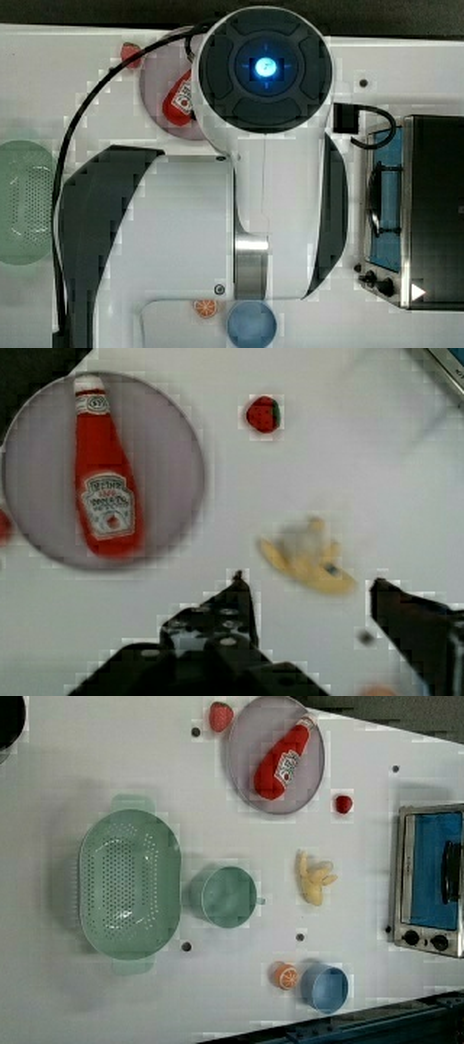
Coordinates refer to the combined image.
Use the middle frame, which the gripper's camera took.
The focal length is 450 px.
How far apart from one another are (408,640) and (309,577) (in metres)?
0.434

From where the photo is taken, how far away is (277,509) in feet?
1.913

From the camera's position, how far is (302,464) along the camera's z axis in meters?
0.584

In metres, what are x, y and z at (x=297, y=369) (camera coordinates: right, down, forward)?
(0.086, -0.200, 0.585)

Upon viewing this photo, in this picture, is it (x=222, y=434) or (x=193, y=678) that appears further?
(x=222, y=434)

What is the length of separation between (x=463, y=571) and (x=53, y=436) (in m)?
0.553

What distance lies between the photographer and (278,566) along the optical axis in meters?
0.583

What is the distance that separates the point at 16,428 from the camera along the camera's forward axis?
54.3 cm

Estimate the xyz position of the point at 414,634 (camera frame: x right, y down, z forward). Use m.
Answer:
(0.059, 0.037, 0.148)

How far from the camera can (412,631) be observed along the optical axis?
0.490 feet

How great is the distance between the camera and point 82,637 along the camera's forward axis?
1.881ft

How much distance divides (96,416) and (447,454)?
45.1cm

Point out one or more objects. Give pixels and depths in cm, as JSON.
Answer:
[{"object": "banana", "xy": [308, 558], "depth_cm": 58.4}]

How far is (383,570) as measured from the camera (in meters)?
0.588

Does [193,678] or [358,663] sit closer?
[193,678]

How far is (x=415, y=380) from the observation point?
592 mm

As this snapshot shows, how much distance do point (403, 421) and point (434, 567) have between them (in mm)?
196
